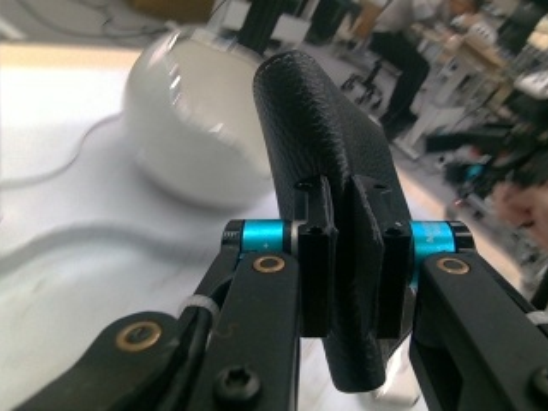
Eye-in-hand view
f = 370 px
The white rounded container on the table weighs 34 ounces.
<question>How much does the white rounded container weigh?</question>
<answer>34 ounces</answer>
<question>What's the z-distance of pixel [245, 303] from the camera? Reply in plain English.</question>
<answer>The depth of pixel [245, 303] is 2.5 inches.</answer>
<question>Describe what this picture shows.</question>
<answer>A robotic gripper holds a black leathery item above a white table with a shiny white rounded container on it, with a blurry workspace behind.</answer>
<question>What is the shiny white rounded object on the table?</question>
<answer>It looks like a white bowl or similar rounded container.</answer>
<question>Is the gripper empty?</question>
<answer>No, it's holding something.</answer>
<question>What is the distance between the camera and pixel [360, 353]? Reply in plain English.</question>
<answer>Pixel [360, 353] lies at roughly 4.2 inches from the camera.</answer>
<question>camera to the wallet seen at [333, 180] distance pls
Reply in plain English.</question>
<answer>From where the picture was taken, the wallet seen at [333, 180] is about 4.3 inches away.</answer>
